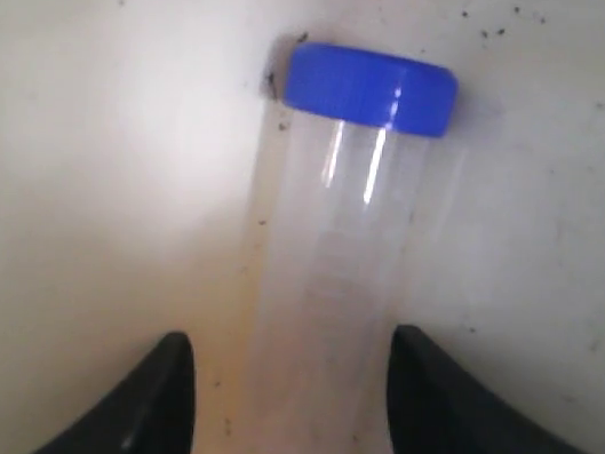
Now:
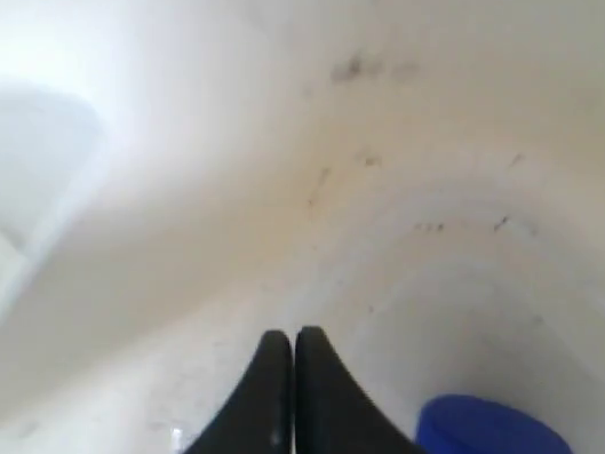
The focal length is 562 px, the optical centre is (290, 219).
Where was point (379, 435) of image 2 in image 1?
on the gripper
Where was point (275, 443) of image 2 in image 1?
on the gripper
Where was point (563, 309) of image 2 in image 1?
out of view
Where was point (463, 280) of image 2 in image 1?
[586, 273]
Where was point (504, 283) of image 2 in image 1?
out of view
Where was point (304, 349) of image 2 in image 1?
on the gripper
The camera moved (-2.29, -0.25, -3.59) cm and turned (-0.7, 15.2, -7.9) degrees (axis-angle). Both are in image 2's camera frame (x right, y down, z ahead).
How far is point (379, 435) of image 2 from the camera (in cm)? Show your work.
Same point in image 1: it moves with the camera, so can't triangulate
Estimated depth: about 7.8 cm
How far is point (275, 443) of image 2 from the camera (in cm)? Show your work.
Same point in image 1: it moves with the camera, so can't triangulate
Estimated depth: about 7.6 cm
